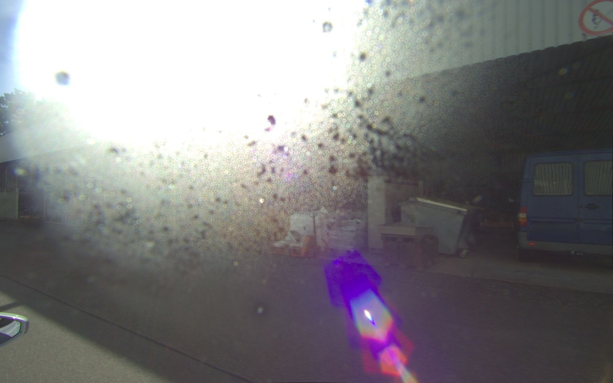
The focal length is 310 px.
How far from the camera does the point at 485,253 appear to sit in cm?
825

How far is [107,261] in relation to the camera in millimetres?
7158

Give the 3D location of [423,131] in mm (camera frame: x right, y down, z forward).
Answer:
(5803, -3124, 15553)

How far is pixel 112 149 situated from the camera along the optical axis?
24404 millimetres

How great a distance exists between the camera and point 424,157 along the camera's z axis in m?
20.2

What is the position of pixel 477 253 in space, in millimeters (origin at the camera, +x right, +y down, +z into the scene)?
(4549, 1427, 8341)

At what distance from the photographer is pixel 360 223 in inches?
335

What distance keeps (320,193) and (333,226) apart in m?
2.21

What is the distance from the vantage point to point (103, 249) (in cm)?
906

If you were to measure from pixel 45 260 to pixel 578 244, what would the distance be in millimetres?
11303

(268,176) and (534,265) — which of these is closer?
(534,265)

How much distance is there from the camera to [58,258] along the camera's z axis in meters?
7.69

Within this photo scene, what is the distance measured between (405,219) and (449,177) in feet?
42.7

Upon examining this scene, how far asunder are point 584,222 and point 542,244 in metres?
0.76

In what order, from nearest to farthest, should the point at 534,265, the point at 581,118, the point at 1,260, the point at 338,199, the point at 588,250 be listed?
1. the point at 588,250
2. the point at 534,265
3. the point at 1,260
4. the point at 338,199
5. the point at 581,118

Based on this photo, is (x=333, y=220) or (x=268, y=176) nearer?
(x=333, y=220)

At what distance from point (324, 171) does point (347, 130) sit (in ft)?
19.5

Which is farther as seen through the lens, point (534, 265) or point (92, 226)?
point (92, 226)

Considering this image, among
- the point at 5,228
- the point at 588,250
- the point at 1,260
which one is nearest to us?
the point at 588,250

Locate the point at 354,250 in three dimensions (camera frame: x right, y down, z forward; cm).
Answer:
(122, 130, 804)

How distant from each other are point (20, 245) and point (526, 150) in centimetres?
2259

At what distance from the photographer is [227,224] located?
12.1 meters

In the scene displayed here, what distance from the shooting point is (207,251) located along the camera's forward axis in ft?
28.2
